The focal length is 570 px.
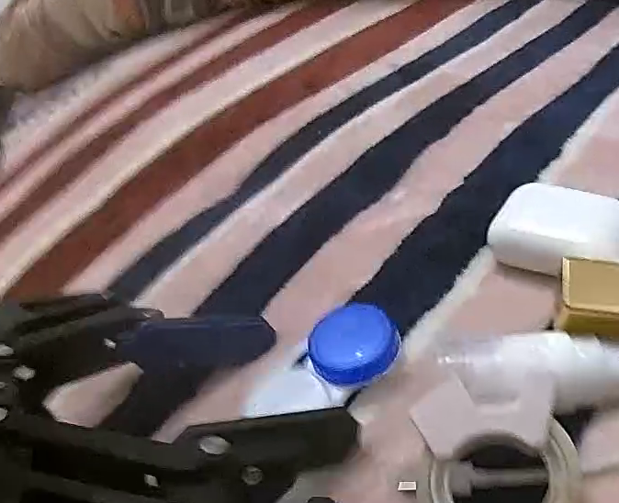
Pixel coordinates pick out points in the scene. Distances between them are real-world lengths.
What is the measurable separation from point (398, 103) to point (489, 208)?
0.472ft

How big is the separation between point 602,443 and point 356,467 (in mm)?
75

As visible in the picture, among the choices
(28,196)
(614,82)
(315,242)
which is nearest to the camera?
(315,242)

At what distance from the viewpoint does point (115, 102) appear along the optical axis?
0.600m

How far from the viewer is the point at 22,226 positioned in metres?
0.425

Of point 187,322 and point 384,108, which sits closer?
point 187,322

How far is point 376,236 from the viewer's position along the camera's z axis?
24.9 centimetres

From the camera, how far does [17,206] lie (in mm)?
470

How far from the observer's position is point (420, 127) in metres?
0.321

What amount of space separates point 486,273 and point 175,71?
0.499 meters

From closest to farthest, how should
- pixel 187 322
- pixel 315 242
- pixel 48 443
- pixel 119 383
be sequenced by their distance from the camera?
pixel 48 443, pixel 187 322, pixel 119 383, pixel 315 242

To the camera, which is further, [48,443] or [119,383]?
[119,383]

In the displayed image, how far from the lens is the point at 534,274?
0.661 ft

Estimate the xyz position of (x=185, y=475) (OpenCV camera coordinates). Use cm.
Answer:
(-3.2, 5.2, 12.8)

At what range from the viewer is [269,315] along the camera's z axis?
23.1 cm

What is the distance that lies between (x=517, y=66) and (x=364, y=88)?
109 millimetres

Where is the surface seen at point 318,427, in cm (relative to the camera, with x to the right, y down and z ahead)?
(0.2, 4.8, 15.3)

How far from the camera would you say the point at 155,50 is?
0.743 meters

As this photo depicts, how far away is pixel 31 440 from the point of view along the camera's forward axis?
0.412 feet

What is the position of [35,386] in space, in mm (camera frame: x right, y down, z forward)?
(-92, 37, 166)

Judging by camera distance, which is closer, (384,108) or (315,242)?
(315,242)

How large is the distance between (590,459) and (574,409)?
17 millimetres

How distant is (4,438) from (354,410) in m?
0.110
